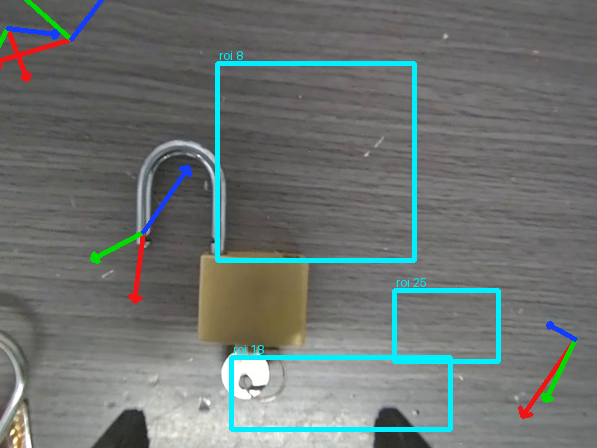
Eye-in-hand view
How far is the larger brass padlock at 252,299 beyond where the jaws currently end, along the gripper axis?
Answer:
3.5 centimeters
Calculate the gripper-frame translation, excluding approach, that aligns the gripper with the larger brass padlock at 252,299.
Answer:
left by 0.0 centimeters, up by 1.3 centimeters
